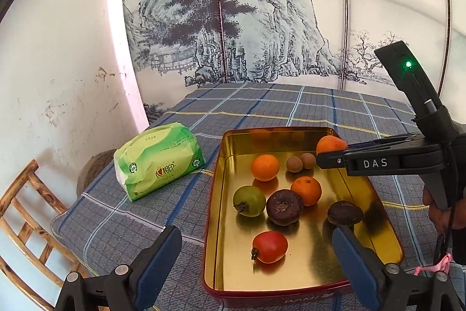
Now find how far the green tomato at column 248, row 201 is from the red tomato at column 270, row 246.
That's roughly 2.3 in.
Need depth of the green tomato at column 248, row 201 from the camera.
The camera is 8.5 in from the green tomato at column 248, row 201.
Please check if the green tomato at column 248, row 201's width goes beyond 0.7 in.
yes
